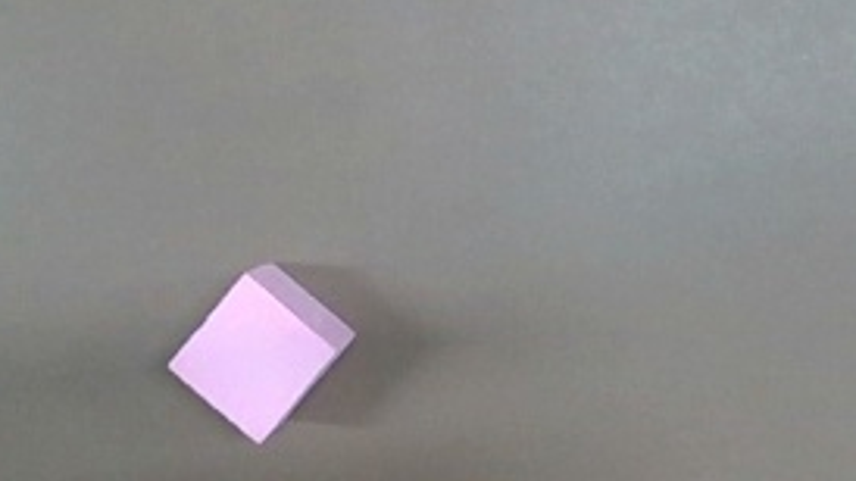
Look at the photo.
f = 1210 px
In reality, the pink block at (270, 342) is 7.1 centimetres wide.
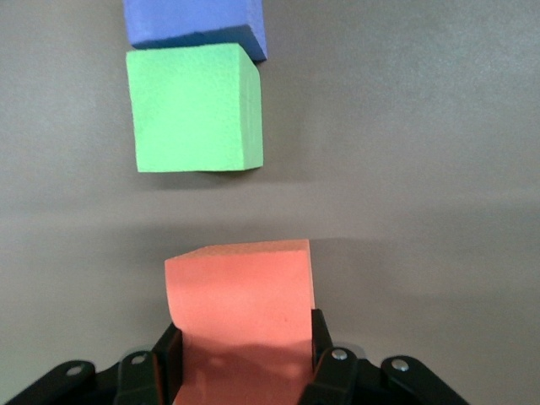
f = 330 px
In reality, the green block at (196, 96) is 7.2 centimetres wide.
